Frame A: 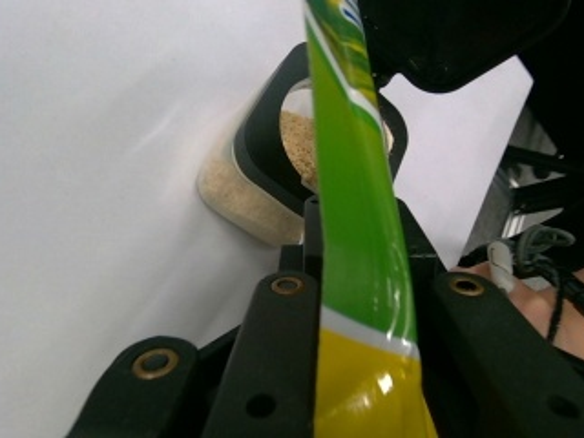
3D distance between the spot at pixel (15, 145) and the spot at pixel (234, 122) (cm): 11
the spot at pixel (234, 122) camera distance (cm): 25
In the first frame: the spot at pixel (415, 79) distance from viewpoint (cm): 19
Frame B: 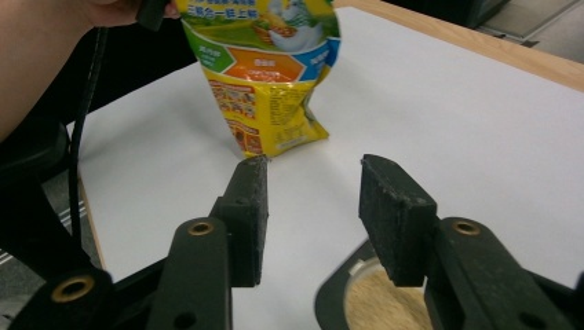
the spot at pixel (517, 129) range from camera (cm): 31
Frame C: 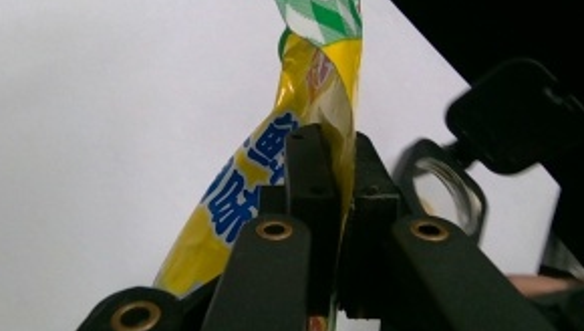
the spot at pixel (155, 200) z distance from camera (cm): 28
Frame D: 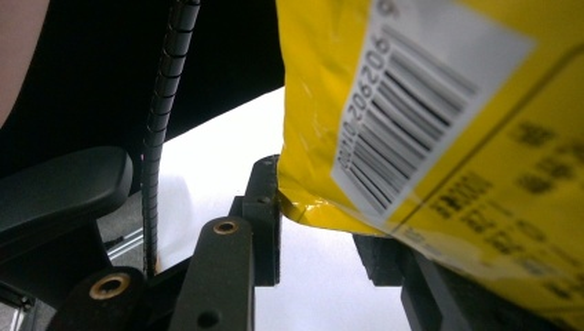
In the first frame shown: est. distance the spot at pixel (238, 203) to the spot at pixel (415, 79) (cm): 11
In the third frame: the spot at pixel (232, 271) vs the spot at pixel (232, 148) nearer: spot at pixel (232, 271)
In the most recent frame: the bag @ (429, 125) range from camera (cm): 4
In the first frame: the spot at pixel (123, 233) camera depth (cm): 21
